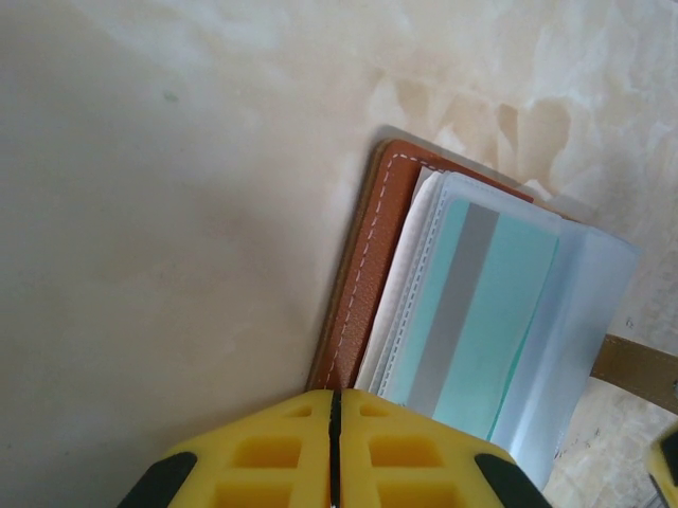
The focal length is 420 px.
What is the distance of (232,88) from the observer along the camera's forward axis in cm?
6.4

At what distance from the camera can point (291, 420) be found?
0.074m

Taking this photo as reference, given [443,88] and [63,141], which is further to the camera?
[443,88]

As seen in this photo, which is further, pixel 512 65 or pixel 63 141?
pixel 512 65

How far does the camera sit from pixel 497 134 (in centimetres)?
10.7

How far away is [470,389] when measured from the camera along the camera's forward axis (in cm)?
11.4

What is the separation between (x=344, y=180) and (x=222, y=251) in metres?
0.028

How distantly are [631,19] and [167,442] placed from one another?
177 millimetres

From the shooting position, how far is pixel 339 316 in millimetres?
87

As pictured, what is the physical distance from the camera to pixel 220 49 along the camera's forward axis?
61 mm

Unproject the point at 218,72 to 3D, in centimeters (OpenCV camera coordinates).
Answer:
(-1.7, -2.8, 6.2)

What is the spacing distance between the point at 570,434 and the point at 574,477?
0.050m

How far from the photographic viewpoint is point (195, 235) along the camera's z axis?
0.067m

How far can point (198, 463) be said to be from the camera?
6.0 centimetres

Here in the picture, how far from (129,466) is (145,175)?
0.050 meters

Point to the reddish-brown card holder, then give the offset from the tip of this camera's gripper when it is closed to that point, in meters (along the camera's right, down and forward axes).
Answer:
(363, 276), offset (0.006, -0.030, -0.007)

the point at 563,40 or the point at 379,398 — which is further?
the point at 563,40

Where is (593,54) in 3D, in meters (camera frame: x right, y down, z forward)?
(0.080, -0.062, 0.125)
